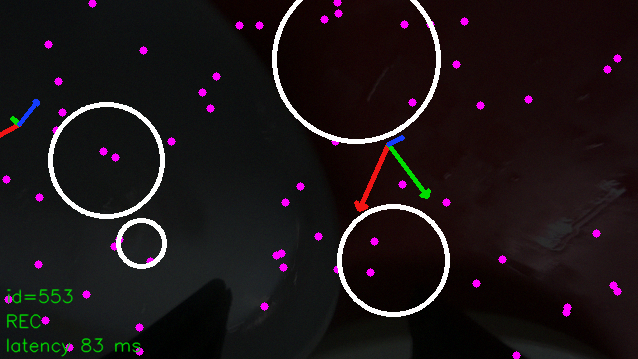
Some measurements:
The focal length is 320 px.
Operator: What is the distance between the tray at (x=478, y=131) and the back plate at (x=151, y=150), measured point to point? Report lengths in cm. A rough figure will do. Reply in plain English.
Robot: Around 11 centimeters, point to point.
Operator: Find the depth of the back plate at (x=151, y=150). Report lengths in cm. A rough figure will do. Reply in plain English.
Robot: Looks like 11 centimeters.
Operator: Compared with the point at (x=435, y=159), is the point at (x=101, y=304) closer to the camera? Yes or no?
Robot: No.
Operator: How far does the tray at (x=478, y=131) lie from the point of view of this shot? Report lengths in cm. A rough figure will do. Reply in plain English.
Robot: Maybe 10 centimeters.
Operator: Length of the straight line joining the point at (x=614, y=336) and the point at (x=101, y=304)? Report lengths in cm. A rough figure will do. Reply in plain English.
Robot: The distance is about 22 centimeters.
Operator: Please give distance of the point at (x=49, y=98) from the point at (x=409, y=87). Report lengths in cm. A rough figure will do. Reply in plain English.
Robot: About 12 centimeters.
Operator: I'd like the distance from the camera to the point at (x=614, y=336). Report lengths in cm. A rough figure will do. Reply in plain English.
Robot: I'd say 12 centimeters.
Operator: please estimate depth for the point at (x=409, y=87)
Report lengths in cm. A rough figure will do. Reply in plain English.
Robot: Close to 10 centimeters.
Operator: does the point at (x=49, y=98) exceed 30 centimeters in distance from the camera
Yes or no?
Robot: No.
